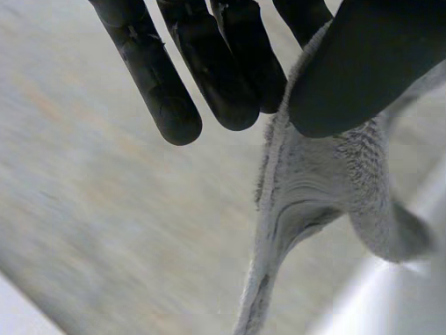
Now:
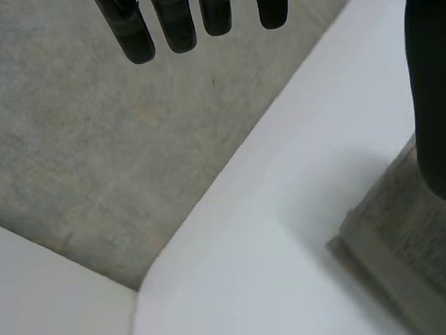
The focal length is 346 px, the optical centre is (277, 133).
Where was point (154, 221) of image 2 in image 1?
out of view
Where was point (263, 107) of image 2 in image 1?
[363, 265]
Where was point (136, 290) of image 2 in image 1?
out of view
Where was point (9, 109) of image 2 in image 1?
[134, 252]
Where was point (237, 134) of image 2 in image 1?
[335, 292]
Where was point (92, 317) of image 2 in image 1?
out of view
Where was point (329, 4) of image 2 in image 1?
[430, 163]
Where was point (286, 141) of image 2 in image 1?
[395, 318]
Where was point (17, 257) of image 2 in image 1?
out of view
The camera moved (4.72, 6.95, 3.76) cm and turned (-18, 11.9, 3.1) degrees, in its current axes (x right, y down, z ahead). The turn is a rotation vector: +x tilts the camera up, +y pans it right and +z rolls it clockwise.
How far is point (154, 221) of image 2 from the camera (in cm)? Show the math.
In image 1: out of view, so can't triangulate
Estimated depth: about 57.5 cm
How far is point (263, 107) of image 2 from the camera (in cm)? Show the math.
In image 1: (363, 265)
Lens distortion: small
Without the rotation = (363, 265) rotated by (18, -11.9, -3.1) degrees = (289, 146)
Parallax in y = 146 - 107 = 39 px
Pixels from centre = 146 - 133 = 13 px
Depth = (focal length * move down - pixels from centre * move ahead) / parallax = (346 * 6.95 - 13 * 3.76) / 39 = (2404.7 - 48.88) / 39 = 2355.82 / 39 = 60.4 cm
